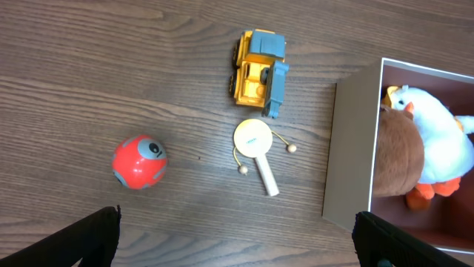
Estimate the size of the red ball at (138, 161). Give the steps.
Actual span ≈ 5.5 cm
Edges: (131, 138), (147, 187)
Span in the image = √((147 − 131)² + (187 − 138)²) = 52 px
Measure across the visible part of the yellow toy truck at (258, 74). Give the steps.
Actual span ≈ 8.6 cm
Edges: (253, 105), (266, 30)
Span in the image = √((266 − 253)² + (105 − 30)²) = 76 px
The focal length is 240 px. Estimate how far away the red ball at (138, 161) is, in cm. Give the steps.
Depth = focal length × actual span ÷ span in the image = 240 × 5.5 ÷ 52 = 25.4 cm
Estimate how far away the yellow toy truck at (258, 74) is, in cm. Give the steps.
Depth = focal length × actual span ÷ span in the image = 240 × 8.6 ÷ 76 = 27.2 cm
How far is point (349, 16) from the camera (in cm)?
36.2
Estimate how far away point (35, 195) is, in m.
0.281
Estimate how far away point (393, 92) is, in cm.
31.8
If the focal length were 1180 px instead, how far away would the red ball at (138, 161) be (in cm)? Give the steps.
Depth = focal length × actual span ÷ span in the image = 1180 × 5.5 ÷ 52 = 124.8 cm
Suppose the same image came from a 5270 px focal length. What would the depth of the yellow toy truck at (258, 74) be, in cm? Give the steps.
Depth = focal length × actual span ÷ span in the image = 5270 × 8.6 ÷ 76 = 596.3 cm
